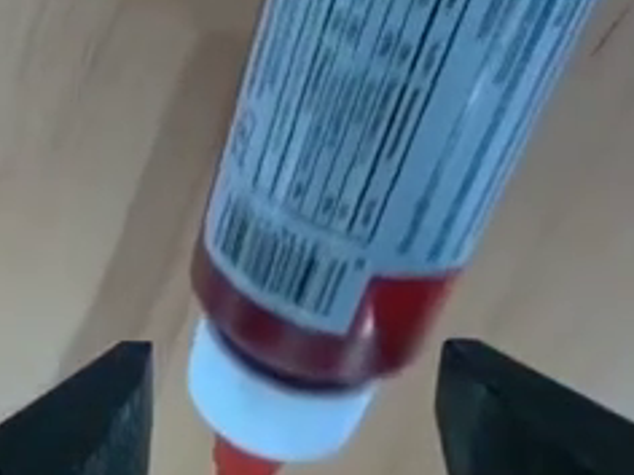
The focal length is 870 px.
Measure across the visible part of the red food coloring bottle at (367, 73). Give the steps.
Physical size ≈ 3.2 cm
Endpoints: (258, 20), (521, 148)
Size in pixels = sqrt((521 - 258)^2 + (148 - 20)^2) = 292 px
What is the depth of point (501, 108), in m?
0.089
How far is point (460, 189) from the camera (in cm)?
9.3
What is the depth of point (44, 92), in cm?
13.3
